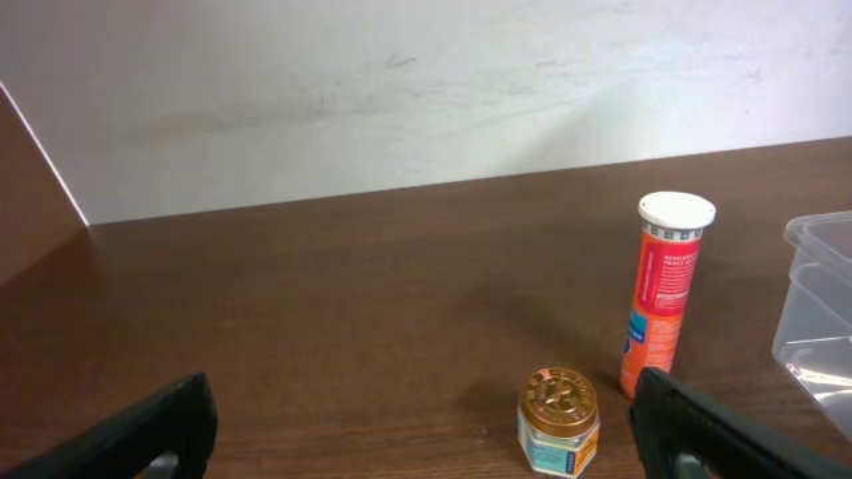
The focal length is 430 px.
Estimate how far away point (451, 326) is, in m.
0.364
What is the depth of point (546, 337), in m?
0.339
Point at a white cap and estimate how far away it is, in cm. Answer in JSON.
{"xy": [672, 210], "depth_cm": 21.9}
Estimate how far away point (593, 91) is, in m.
0.573
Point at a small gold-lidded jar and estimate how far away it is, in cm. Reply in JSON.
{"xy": [557, 407], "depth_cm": 22.1}
